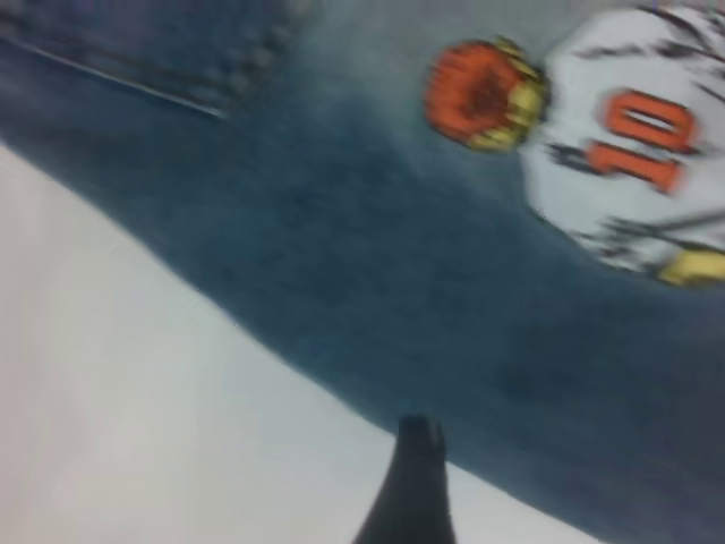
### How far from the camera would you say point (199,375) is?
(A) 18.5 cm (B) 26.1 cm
B

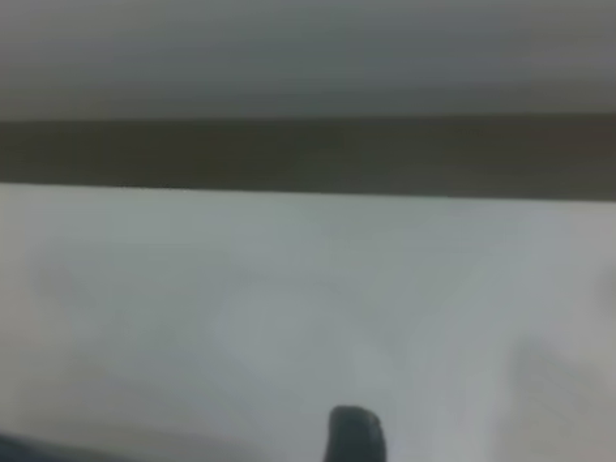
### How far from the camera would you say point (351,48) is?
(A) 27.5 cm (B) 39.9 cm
B

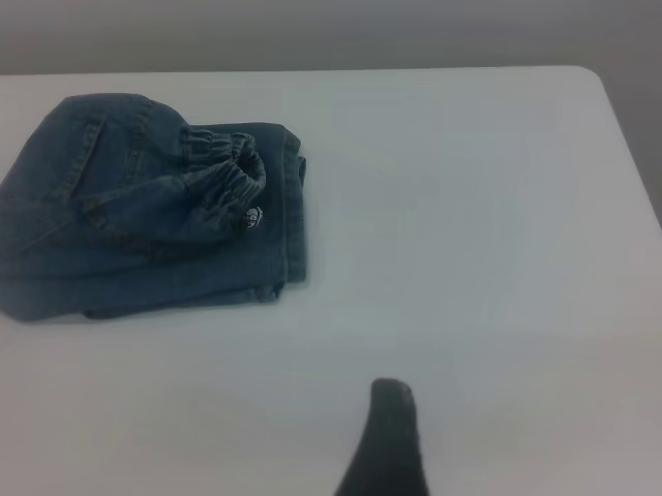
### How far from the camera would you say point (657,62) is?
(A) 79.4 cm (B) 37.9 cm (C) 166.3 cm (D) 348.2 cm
A

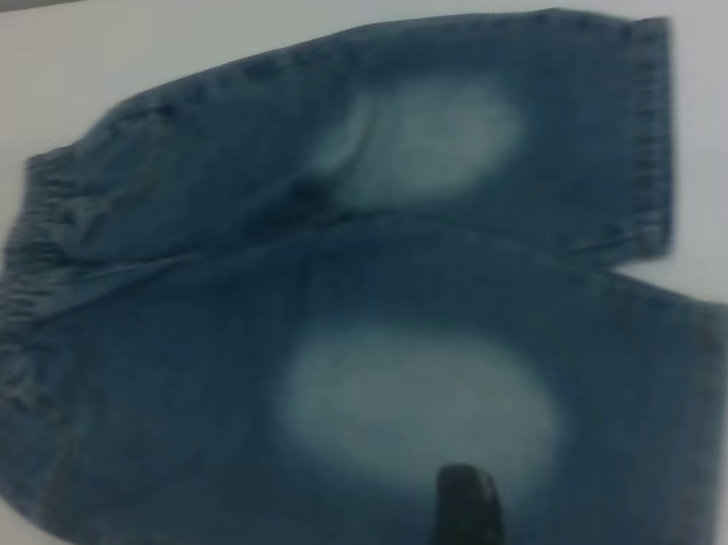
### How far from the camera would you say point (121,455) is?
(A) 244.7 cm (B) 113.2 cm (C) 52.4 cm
C

